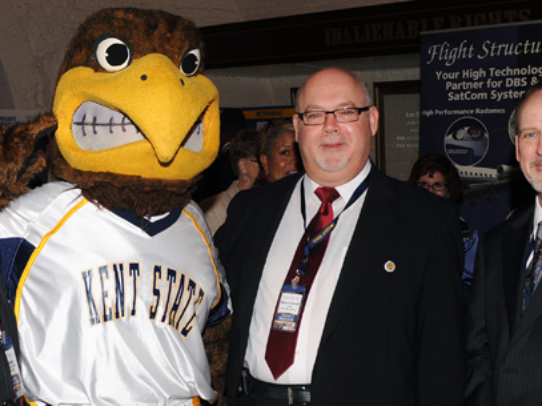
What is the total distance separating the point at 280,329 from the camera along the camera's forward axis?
241cm

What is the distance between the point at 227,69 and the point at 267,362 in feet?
24.3

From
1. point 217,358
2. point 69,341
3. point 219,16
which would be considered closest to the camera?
point 69,341

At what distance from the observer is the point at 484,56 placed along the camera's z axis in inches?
208

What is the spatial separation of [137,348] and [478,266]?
1.10m

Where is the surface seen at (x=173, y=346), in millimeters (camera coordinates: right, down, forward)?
(-290, 429, 2294)

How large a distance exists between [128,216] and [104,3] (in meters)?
6.95

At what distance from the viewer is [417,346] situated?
2381 millimetres

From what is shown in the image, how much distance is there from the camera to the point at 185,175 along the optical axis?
2371 mm

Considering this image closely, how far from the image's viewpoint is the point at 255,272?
99.8 inches

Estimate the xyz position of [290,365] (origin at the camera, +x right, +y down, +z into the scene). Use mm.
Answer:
(60, 499, 2378)

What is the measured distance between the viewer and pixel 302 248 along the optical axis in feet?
8.21

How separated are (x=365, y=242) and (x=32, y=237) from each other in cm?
100

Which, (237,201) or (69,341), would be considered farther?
(237,201)

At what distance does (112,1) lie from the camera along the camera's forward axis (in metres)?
8.69

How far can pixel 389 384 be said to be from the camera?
7.58 feet

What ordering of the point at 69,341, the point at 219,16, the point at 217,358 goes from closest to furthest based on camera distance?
the point at 69,341 → the point at 217,358 → the point at 219,16

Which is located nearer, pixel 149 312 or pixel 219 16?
pixel 149 312

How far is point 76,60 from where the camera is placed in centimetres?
234

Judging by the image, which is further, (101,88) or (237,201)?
(237,201)

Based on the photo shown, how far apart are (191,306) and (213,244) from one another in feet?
1.33

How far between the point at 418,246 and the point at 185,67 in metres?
0.91

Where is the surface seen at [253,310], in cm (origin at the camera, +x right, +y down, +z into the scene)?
(-6, 35, 251)
